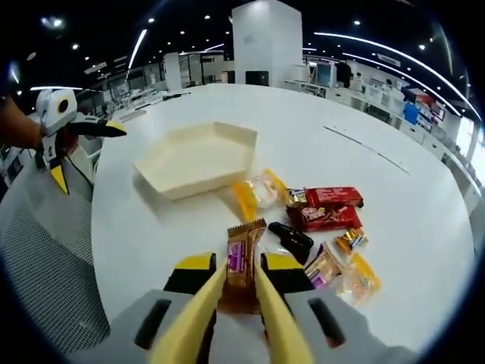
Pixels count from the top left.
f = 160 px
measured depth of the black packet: 147 mm
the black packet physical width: 21 mm
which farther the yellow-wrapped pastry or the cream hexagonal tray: the cream hexagonal tray
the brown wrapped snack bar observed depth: 116 mm
